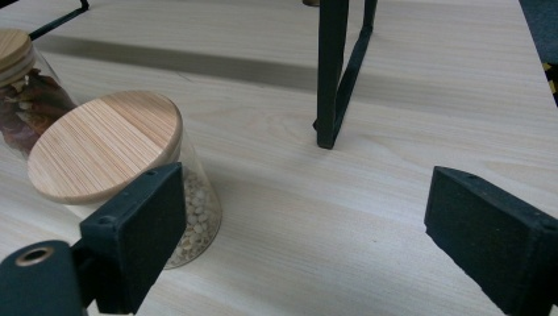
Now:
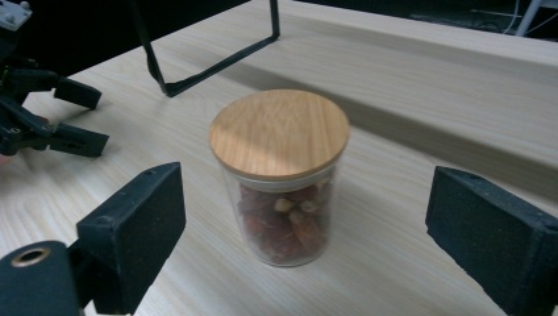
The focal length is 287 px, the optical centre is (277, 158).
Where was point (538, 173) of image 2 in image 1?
[247, 66]
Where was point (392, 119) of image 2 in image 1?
[163, 53]
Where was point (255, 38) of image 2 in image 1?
[65, 11]
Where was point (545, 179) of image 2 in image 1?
[249, 69]
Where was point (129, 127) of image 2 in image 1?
out of view
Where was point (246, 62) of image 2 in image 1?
[53, 33]
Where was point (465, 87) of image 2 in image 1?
[227, 20]
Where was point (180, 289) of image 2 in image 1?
out of view
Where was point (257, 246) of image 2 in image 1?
[16, 150]
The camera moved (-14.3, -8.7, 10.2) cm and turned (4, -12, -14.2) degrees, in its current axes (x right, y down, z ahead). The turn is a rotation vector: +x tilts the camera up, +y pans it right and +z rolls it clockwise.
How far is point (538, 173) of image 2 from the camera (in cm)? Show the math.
In image 1: (247, 66)
Lens distortion: small
With the camera's turn undone = (247, 66) rotated by (-4, 12, 14.2) degrees = (328, 90)
Shift in x = 328 − 538 = -210 px
Pixels from centre = 328 − 277 = 51 px
Depth = (focal length × move right − pixels from centre × move ahead) / shift = (287 × (-14.3) − 51 × 10.2) / (-210) = (-4104.1 − 520.2) / (-210) = -4624.3 / (-210) = 22.0 cm
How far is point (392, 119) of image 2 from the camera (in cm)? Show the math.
In image 1: (163, 53)
Lens distortion: small
With the camera's turn undone = (163, 53) rotated by (-4, 12, 14.2) degrees = (254, 64)
Shift in x = 254 − 392 = -138 px
Pixels from centre = 254 − 277 = -23 px
Depth = (focal length × move right − pixels from centre × move ahead) / shift = (287 × (-14.3) − (-23) × 10.2) / (-138) = (-4104.1 − (-234.6)) / (-138) = -3869.5 / (-138) = 28.0 cm
